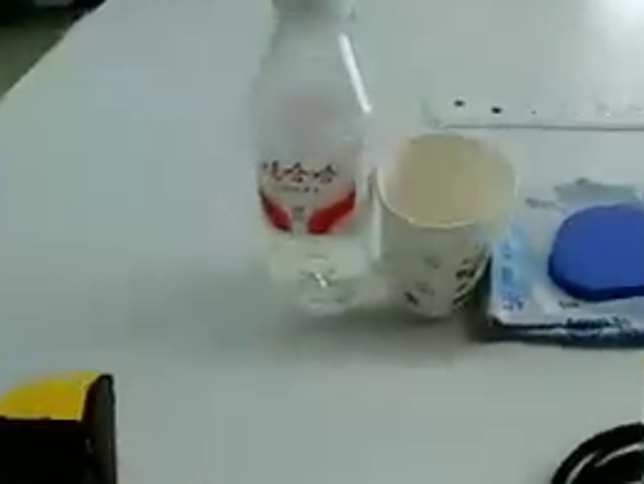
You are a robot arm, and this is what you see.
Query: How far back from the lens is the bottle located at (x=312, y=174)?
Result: Close to 0.209 m.
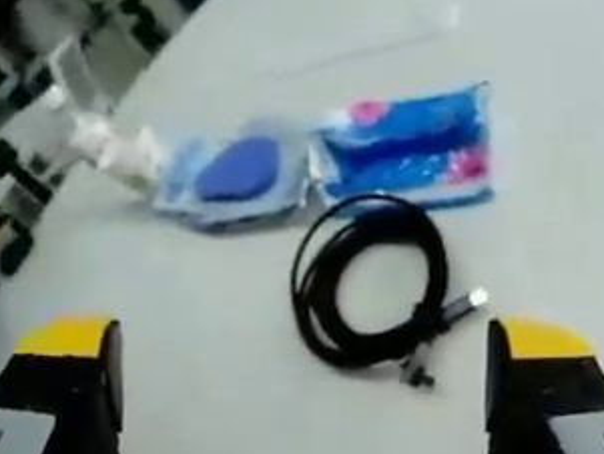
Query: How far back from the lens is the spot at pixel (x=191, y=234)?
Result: Close to 0.404 m.
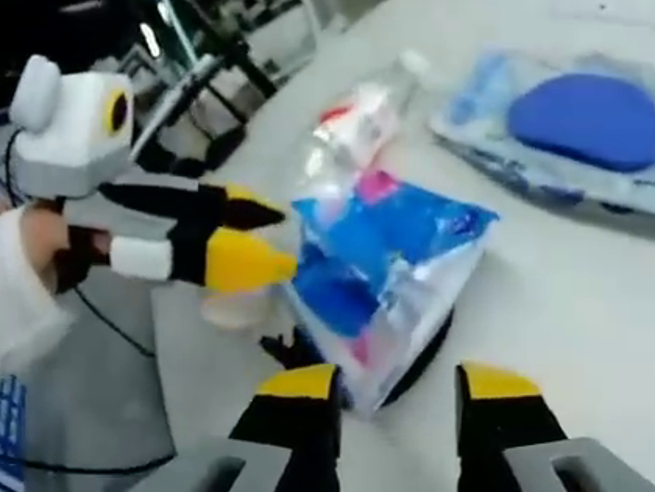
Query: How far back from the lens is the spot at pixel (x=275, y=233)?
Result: Close to 0.294 m.
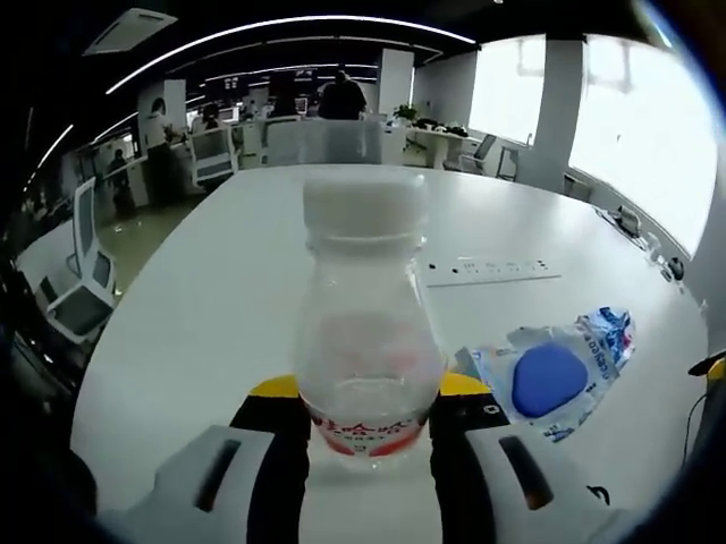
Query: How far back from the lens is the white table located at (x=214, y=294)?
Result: Close to 0.249 m.
